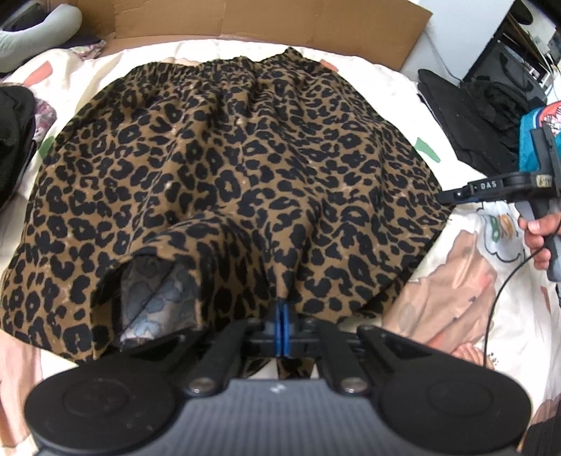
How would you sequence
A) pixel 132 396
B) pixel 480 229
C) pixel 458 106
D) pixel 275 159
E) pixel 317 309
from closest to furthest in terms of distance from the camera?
pixel 132 396, pixel 317 309, pixel 275 159, pixel 480 229, pixel 458 106

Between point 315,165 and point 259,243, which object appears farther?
point 315,165

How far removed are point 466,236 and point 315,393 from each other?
0.327 meters

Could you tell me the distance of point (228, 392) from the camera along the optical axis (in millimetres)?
55

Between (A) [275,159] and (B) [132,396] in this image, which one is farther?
(A) [275,159]

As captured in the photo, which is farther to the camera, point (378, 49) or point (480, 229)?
point (378, 49)

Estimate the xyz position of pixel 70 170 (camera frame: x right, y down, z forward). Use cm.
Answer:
(-21.9, -7.8, 20.0)

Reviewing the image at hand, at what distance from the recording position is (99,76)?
0.934ft

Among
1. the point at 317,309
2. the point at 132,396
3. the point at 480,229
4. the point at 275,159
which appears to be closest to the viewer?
the point at 132,396

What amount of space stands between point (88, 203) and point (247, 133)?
175 mm

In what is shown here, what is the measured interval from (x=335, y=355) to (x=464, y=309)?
0.827 feet

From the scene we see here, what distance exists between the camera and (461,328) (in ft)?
0.729

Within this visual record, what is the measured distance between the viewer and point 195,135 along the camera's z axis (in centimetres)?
22.6

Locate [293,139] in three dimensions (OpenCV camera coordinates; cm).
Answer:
(1.8, -11.9, 27.5)

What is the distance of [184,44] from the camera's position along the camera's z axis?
1.207 ft

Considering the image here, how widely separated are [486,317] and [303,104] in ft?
1.176

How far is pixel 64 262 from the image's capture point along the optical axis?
16.2 centimetres

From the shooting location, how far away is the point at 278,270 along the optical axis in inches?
7.36

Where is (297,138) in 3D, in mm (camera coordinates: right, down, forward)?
(23, -120, 277)

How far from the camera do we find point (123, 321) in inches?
5.63

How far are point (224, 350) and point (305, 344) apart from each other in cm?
3.5

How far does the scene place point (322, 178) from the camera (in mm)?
254

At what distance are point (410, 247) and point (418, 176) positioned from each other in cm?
11.1
